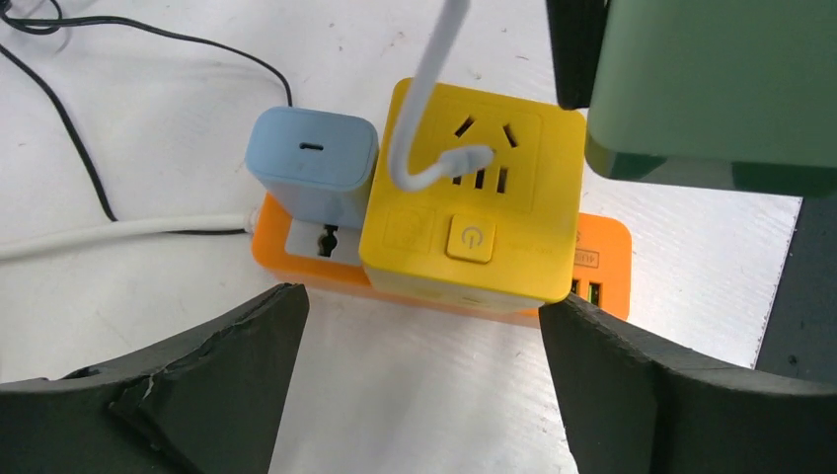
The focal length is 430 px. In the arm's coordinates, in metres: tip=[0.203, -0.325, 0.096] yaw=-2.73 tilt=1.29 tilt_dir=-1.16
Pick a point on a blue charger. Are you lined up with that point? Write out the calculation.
Blue charger: pixel (314, 163)
Spot straight below the gripper: (420, 293)
Offset right in the image ≈ -0.034 m
Offset up in the image ≈ 0.034 m
Image right, in the arm's axes = (cos(yaw), sin(yaw)) = (cos(-2.73), sin(-2.73)) = (-0.916, -0.400)
Image up, in the arm's axes = (-sin(yaw), cos(yaw)) = (0.400, -0.916)
Move = offset right × image right + offset up × image up = -0.034 × (-0.916, -0.400) + 0.034 × (0.400, -0.916) = (0.045, -0.018) m
Goal = tip + move = (0.203, -0.325) + (0.045, -0.018) = (0.248, -0.343) m
Distance to move = √(0.045² + (-0.018)²) = 0.048 m
Lined up (within 0.02 m)? 0.048 ≥ 0.02, so no
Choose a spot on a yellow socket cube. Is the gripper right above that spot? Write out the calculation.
Yellow socket cube: pixel (474, 197)
Spot straight below the gripper: (420, 293)
Offset right in the image ≈ 0.015 m
Offset up in the image ≈ 0.017 m
Image right, in the arm's axes = (cos(yaw), sin(yaw)) = (cos(-2.73), sin(-2.73)) = (-0.916, -0.400)
Image up, in the arm's axes = (-sin(yaw), cos(yaw)) = (0.400, -0.916)
Move = offset right × image right + offset up × image up = 0.015 × (-0.916, -0.400) + 0.017 × (0.400, -0.916) = (-0.007, -0.022) m
Goal = tip + move = (0.203, -0.325) + (-0.007, -0.022) = (0.196, -0.347) m
Distance to move = √((-0.007)² + (-0.022)²) = 0.023 m
Lined up (within 0.02 m)? 0.023 ≥ 0.02, so no
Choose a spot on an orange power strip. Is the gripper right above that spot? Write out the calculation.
Orange power strip: pixel (604, 259)
Spot straight below the gripper: (420, 293)
Offset right in the image ≈ 0.075 m
Offset up in the image ≈ 0.020 m
Image right, in the arm's axes = (cos(yaw), sin(yaw)) = (cos(-2.73), sin(-2.73)) = (-0.916, -0.400)
Image up, in the arm's axes = (-sin(yaw), cos(yaw)) = (0.400, -0.916)
Move = offset right × image right + offset up × image up = 0.075 × (-0.916, -0.400) + 0.020 × (0.400, -0.916) = (-0.061, -0.048) m
Goal = tip + move = (0.203, -0.325) + (-0.061, -0.048) = (0.142, -0.373) m
Distance to move = √((-0.061)² + (-0.048)²) = 0.078 m
Lined up (within 0.02 m)? 0.078 ≥ 0.02, so no
